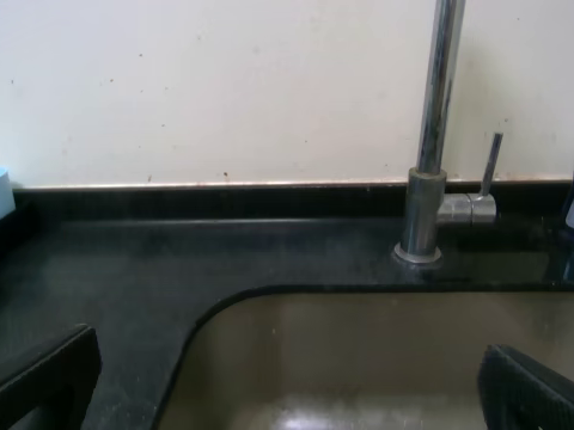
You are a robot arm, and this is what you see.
Estimate depth: the sink @ 410,357. Round it. Tell me briefly.

About 0.39 m from the camera.

Estimate depth: the tall faucet @ 427,155. Round it. Tell me briefly.

About 0.39 m from the camera.

Estimate depth: point 194,268. Round it. Tell me briefly.

About 0.42 m from the camera.

Estimate depth: point 85,50. Round it. Tell me briefly.

About 0.45 m from the camera.

Estimate depth: point 160,18. Round it. Tell me briefly.

About 0.43 m from the camera.

